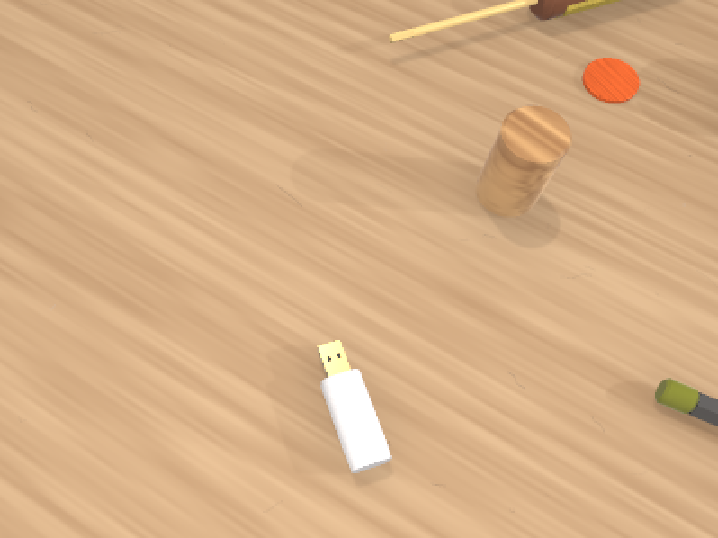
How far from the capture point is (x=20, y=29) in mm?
285

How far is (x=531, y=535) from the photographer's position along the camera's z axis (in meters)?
0.21

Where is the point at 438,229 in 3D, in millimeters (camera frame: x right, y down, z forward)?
(30, -14, 255)

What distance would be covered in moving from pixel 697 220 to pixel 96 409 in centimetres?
23.6

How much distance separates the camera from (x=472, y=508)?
8.21 inches

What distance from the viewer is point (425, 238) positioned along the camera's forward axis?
0.830 ft

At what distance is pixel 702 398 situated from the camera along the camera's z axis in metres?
0.22

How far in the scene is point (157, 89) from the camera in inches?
10.84

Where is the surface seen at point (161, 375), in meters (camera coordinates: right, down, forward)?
(-0.070, 0.038, 0.219)

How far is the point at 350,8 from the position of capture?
30.4 centimetres

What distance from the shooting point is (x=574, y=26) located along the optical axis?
30.8 centimetres

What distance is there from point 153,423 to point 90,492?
0.098ft
